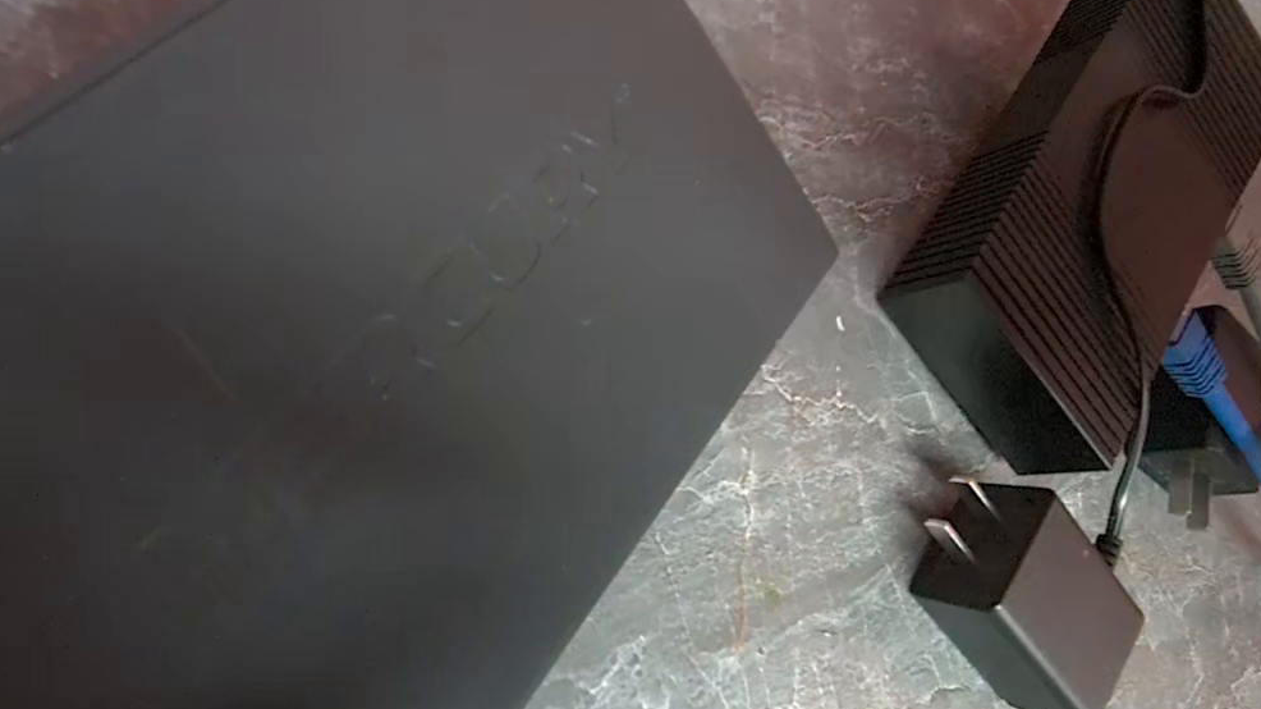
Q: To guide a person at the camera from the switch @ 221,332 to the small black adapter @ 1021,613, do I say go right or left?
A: right
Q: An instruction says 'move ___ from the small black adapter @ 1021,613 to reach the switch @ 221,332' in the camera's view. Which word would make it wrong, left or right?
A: right
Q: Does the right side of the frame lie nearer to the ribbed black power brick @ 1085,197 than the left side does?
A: yes
